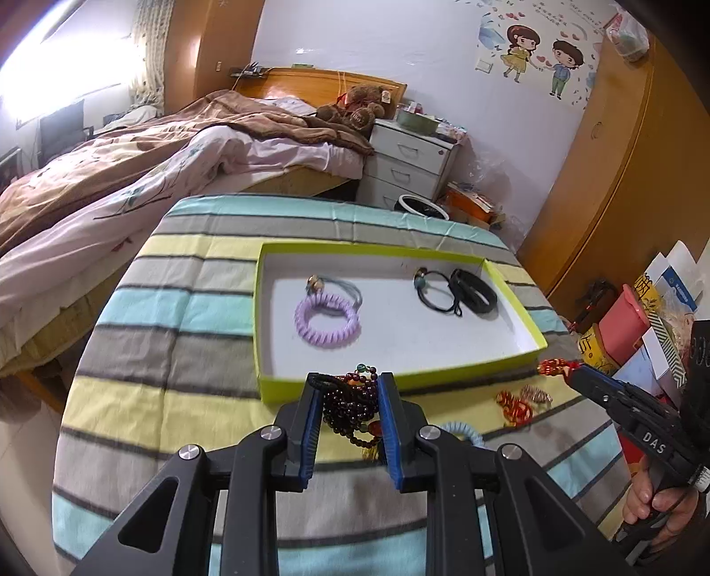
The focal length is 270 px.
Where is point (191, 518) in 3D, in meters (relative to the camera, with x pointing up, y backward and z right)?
(-0.050, -0.042, -0.038)

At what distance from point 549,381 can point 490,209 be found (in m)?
1.391

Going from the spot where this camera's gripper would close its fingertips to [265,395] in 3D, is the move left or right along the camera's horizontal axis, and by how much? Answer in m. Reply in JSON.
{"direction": "left", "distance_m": 0.057}

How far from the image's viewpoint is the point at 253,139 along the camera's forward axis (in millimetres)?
771

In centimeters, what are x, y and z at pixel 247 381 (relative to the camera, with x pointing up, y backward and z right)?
(-5.2, -18.3, -7.6)

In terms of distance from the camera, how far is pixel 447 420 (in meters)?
0.197

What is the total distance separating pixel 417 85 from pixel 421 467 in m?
1.891

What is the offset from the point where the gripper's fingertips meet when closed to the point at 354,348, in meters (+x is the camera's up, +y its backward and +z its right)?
(0.003, -0.094, 0.002)

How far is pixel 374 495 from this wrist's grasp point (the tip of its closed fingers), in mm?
88

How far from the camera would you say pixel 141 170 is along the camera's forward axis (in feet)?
1.803

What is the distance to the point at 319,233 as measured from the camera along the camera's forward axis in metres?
0.340

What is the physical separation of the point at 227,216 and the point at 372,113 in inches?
46.82

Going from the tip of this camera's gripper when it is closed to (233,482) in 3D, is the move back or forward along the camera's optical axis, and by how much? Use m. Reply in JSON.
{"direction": "back", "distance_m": 0.078}

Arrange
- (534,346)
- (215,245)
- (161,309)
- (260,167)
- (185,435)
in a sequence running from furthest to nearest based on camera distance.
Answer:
(260,167) > (215,245) > (534,346) > (161,309) > (185,435)

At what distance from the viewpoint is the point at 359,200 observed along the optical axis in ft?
4.591

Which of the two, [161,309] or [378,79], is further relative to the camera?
[378,79]

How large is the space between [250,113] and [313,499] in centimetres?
150.1

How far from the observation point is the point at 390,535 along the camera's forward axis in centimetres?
12.8

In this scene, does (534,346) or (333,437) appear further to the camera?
(534,346)

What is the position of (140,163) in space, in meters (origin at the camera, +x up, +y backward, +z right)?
(0.447, -0.548, -0.643)

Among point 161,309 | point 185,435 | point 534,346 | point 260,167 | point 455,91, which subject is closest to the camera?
point 185,435

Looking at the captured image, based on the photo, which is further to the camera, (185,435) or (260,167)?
(260,167)

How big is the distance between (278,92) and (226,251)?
2064mm

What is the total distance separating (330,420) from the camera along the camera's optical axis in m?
0.115

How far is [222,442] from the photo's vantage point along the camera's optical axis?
5.84 inches

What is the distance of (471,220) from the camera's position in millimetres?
1373

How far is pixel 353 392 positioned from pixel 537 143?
1.798 metres
